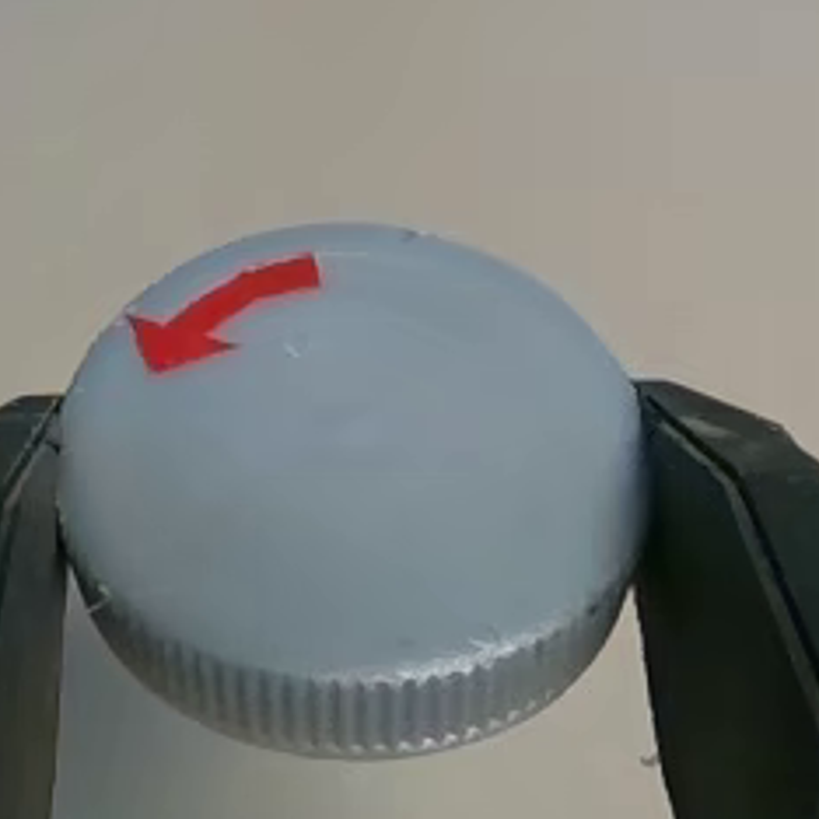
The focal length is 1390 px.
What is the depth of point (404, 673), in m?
0.105
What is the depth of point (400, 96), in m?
0.347
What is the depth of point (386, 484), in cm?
11.5
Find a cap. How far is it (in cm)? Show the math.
Position in the image: (351, 453)
Opposite edges: (61, 490), (642, 490)
Apparent size = 642 - 61 = 581 px
Actual size ≈ 4.9 cm
Distance = focal length × actual size / apparent size = 1390 × 4.9 / 581 = 11.7 cm
